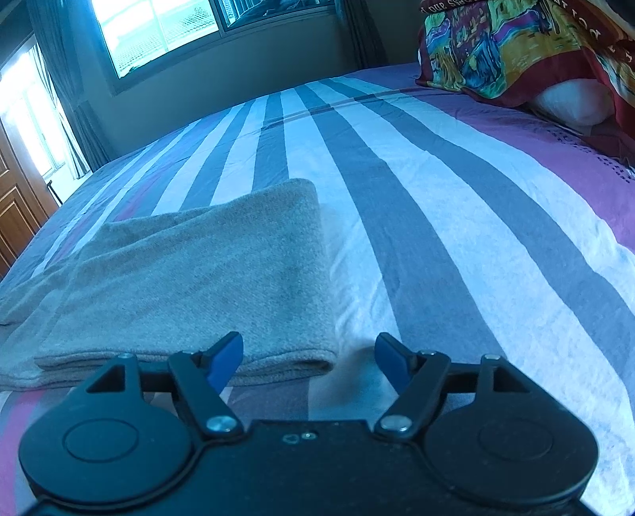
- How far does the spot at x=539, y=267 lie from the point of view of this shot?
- 149 mm
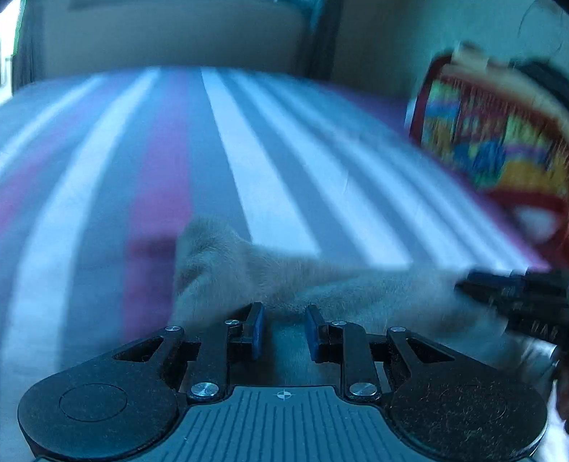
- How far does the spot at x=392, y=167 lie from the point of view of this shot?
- 424 mm
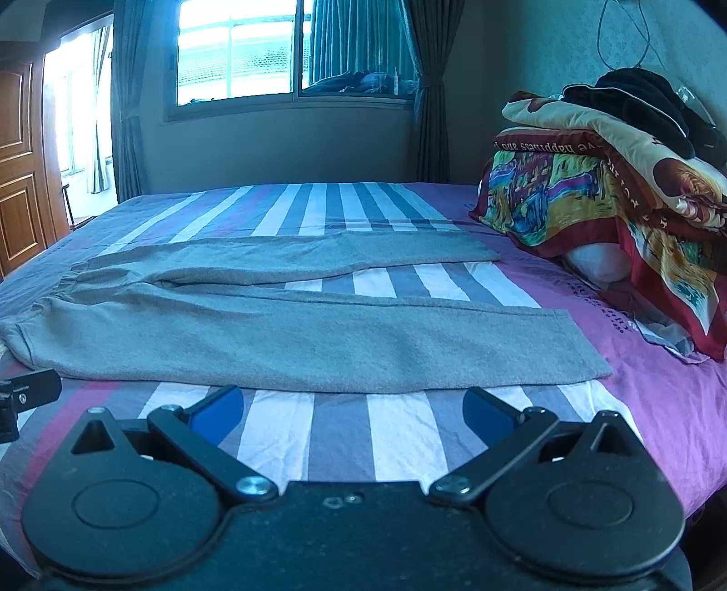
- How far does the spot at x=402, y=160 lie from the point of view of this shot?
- 1931 mm
